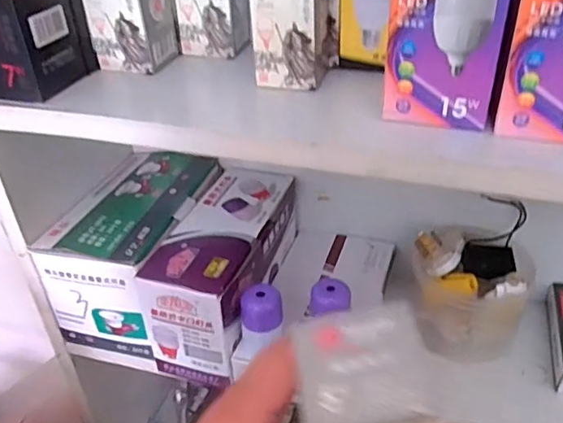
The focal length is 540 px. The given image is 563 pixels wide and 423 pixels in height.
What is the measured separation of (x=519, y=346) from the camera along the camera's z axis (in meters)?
0.54

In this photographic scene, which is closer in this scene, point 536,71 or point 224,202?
point 536,71

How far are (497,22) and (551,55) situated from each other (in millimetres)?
38

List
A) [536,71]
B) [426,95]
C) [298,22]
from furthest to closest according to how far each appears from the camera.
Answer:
1. [298,22]
2. [426,95]
3. [536,71]

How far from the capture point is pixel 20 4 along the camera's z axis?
382mm

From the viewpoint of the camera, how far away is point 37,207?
0.52 meters

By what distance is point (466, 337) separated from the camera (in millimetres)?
503

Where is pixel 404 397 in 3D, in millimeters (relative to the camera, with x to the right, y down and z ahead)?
(46, 69, 197)

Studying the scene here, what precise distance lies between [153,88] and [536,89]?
1.043 ft

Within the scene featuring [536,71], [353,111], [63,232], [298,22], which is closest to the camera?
[536,71]

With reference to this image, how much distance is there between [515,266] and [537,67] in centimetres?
24.4

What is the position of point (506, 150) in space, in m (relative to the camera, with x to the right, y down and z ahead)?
(0.151, -0.041, 0.353)

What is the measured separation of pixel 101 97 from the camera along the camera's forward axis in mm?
467

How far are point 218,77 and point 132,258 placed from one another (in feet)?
0.60

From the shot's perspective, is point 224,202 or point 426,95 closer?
point 426,95

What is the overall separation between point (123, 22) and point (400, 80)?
0.752ft

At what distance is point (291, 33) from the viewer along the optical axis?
40.5 cm

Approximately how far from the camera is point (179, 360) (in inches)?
20.14

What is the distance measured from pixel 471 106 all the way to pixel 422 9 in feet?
0.24

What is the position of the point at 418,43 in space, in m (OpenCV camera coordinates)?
(0.088, -0.107, 0.342)

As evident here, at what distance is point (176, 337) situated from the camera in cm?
49.8

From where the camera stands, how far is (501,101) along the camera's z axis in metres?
0.34

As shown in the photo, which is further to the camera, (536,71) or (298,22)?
(298,22)
